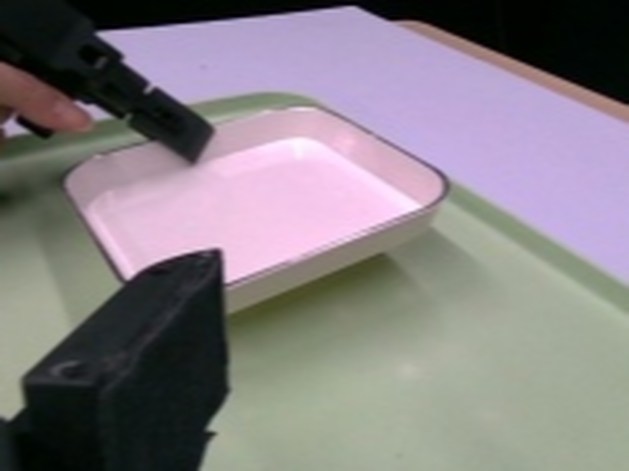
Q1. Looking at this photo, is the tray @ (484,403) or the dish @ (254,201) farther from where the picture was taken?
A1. the dish

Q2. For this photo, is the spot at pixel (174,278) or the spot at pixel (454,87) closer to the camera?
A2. the spot at pixel (174,278)

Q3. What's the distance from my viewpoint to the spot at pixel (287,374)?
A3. 26.4 cm

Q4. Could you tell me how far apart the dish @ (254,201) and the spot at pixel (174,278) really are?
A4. 26.2 cm

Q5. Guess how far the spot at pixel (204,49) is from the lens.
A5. 61.0 cm

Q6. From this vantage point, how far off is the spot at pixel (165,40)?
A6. 62.3 cm

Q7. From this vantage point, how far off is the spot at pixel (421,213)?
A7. 29.6 cm

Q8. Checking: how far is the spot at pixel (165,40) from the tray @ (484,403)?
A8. 49.2 cm

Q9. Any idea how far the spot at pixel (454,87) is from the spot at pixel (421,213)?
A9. 30.6 cm

